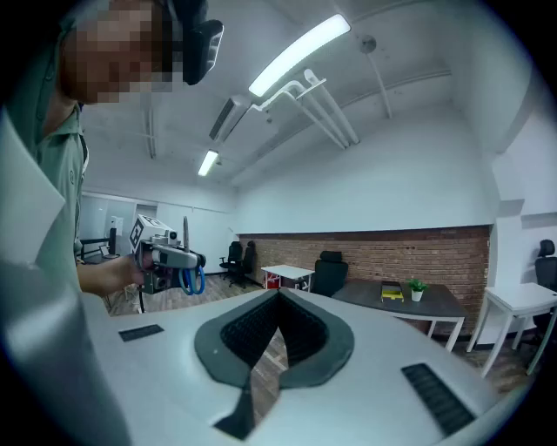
Distance (the black chair at [329, 272], the spot at pixel [307, 161]) (feet) ... 6.3
the spot at pixel [307, 161] depth value (feet) ... 7.5
the spot at pixel [304, 253]/the black chair at [329, 272] farther from lens ... spot at pixel [304, 253]
